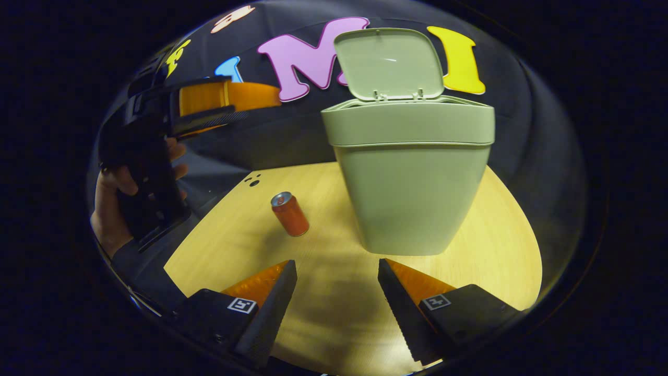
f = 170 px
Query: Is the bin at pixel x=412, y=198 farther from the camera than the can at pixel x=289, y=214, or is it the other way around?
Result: the can
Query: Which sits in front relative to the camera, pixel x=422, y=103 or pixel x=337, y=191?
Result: pixel x=422, y=103
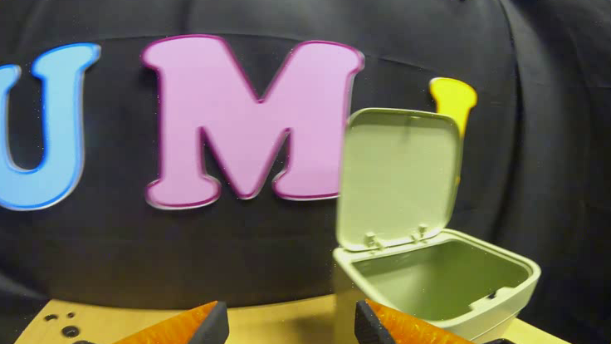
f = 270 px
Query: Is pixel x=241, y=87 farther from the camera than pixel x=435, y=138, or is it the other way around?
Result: pixel x=241, y=87
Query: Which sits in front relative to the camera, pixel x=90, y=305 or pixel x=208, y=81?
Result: pixel x=208, y=81
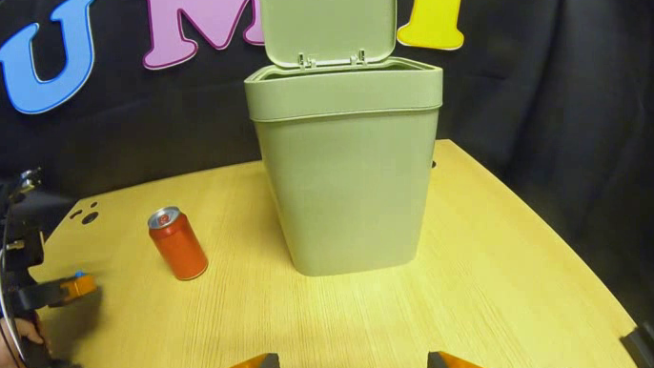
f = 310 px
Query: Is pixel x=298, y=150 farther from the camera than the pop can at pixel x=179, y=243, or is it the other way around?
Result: the pop can at pixel x=179, y=243
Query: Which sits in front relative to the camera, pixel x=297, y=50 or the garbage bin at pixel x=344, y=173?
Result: the garbage bin at pixel x=344, y=173
